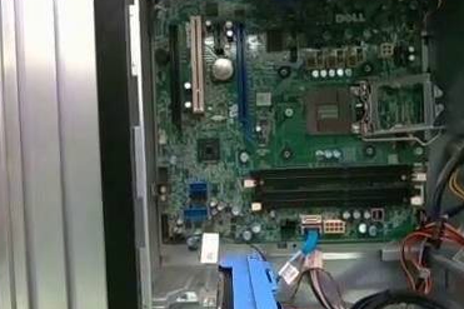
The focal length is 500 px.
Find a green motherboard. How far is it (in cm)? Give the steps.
Pixel: (297, 105)
Edges: (157, 112), (434, 107)
Span in pixels = √((434 - 157)² + (112 - 107)²) = 277 px
Real span ≈ 24.7 cm
Depth = focal length · real span / span in pixels = 500 · 24.7 / 277 = 44.6 cm
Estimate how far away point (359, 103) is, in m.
0.450
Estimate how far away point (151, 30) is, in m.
0.458
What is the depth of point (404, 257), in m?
0.446
